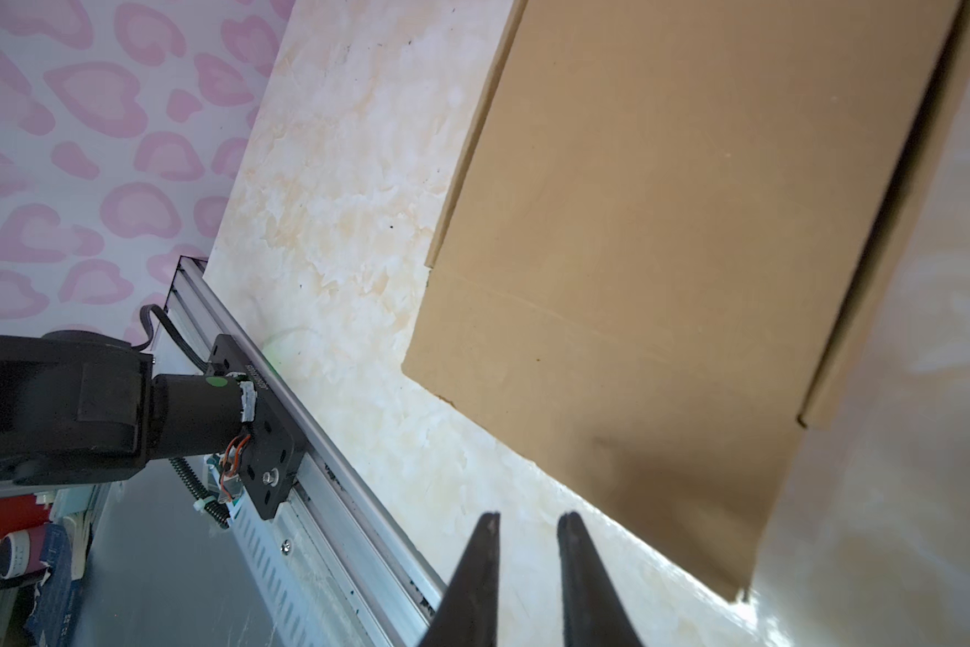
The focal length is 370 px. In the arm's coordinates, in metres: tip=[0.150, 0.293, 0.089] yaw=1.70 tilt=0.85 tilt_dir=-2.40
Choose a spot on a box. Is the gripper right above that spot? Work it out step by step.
Box: pixel (704, 145)
Spot straight below the gripper: (577, 505)
Offset right in the picture ≈ 0.048 m
Offset up in the picture ≈ 0.104 m
Picture right, in the arm's axes = (cos(yaw), sin(yaw)) = (cos(1.70), sin(1.70)) = (-0.129, 0.992)
Picture up, in the arm's axes = (-sin(yaw), cos(yaw)) = (-0.992, -0.129)
Move = offset right × picture right + offset up × picture up = 0.048 × (-0.129, 0.992) + 0.104 × (-0.992, -0.129) = (-0.109, 0.034) m
New position = tip + move = (0.150, 0.293) + (-0.109, 0.034) = (0.041, 0.327) m
Length of the move = √((-0.109)² + 0.034²) = 0.114 m
Lined up (within 0.02 m)? 0.114 ≥ 0.02, so no
